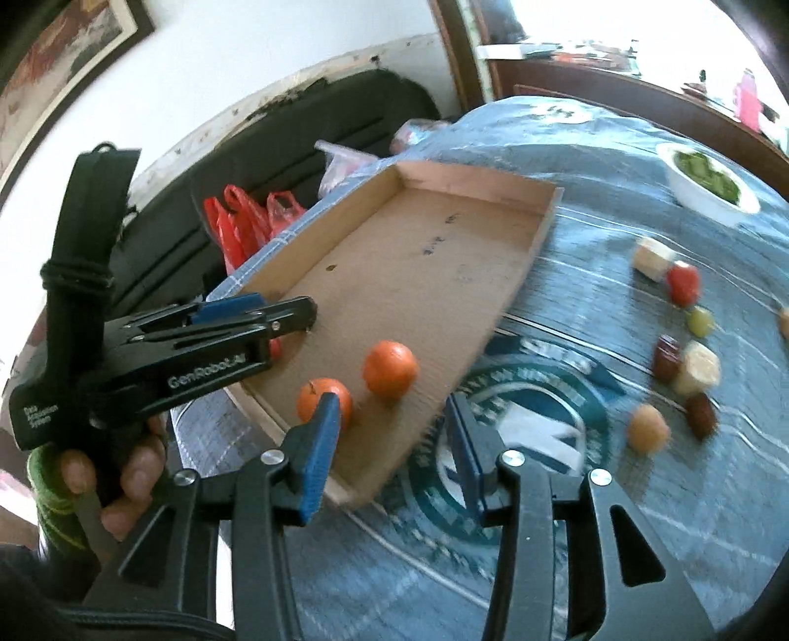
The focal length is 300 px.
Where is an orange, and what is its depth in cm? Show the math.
Position in the image: (390, 370)
Endpoints: (373, 393), (405, 346)
Size in the image = √((405 − 373)² + (393 − 346)²) = 57 px
Physical size ≈ 3.3 cm
Depth = focal length × physical size ÷ size in the image = 300 × 3.3 ÷ 57 = 17.4 cm
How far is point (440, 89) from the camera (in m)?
1.13
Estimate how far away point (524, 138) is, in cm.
36.7
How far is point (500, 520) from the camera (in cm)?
6.2
